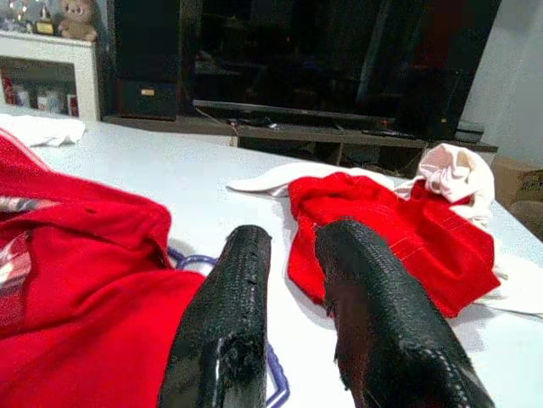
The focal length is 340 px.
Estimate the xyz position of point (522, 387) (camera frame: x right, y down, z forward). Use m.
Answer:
(0.189, 0.142, 0.256)

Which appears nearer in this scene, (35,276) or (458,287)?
(35,276)

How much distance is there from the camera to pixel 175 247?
372 mm

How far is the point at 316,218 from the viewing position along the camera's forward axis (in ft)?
1.31

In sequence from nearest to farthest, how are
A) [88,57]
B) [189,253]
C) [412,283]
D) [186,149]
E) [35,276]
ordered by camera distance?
1. [412,283]
2. [35,276]
3. [189,253]
4. [186,149]
5. [88,57]

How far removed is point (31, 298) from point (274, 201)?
0.37 meters

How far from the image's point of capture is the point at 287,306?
0.30 meters

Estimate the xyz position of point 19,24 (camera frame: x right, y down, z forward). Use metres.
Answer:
(-0.972, -0.670, 1.309)

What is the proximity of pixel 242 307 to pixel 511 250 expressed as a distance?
21.65 inches

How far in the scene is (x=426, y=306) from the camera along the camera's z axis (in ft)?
0.21

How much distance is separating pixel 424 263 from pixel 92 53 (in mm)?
1351

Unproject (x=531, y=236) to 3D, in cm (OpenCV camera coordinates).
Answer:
(42.2, 6.2, 55.0)

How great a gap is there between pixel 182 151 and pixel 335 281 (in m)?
0.69

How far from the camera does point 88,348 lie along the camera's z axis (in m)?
0.21

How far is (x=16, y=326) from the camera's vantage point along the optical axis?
0.637 feet

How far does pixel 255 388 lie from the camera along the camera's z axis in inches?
2.38

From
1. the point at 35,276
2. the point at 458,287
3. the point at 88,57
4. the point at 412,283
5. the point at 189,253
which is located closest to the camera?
the point at 412,283

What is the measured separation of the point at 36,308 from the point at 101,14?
61.20 inches

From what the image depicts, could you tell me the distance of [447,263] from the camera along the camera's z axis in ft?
1.00

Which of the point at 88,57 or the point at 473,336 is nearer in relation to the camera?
the point at 473,336

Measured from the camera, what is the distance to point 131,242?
26.8cm

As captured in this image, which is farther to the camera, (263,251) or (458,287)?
(458,287)
